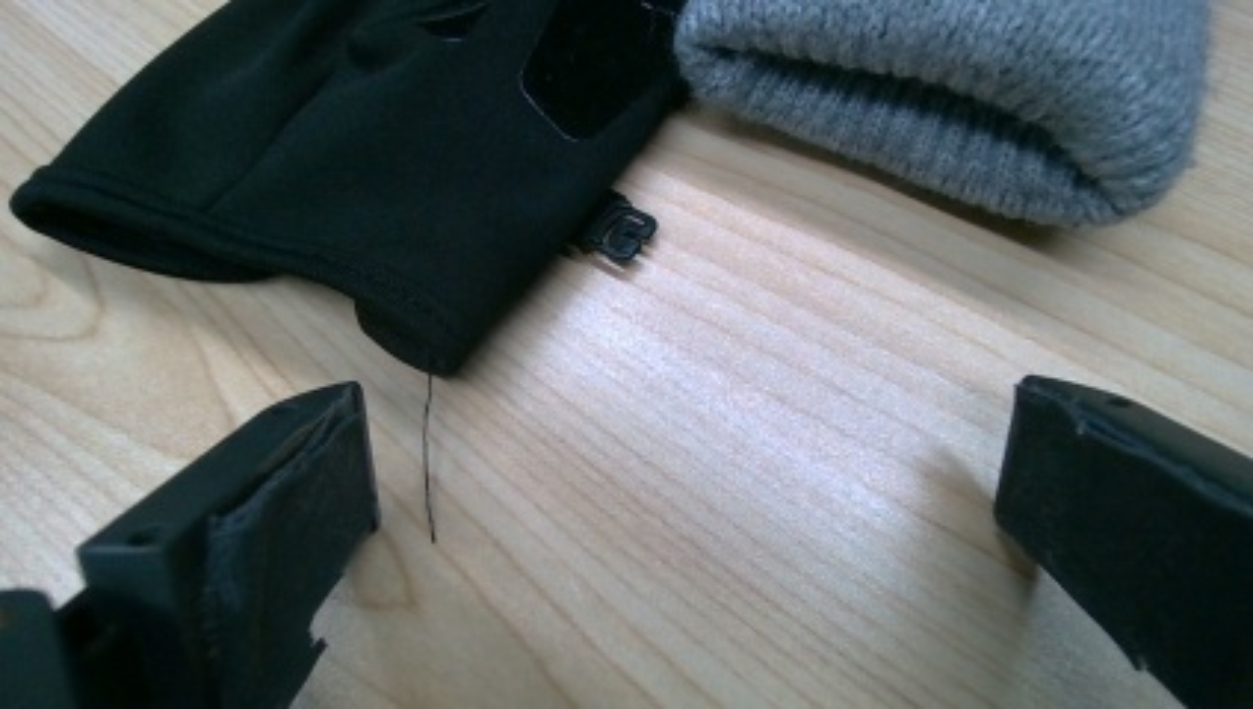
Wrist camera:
To grasp the small black clip at 619,228, what opening width is needed?
0.4in.
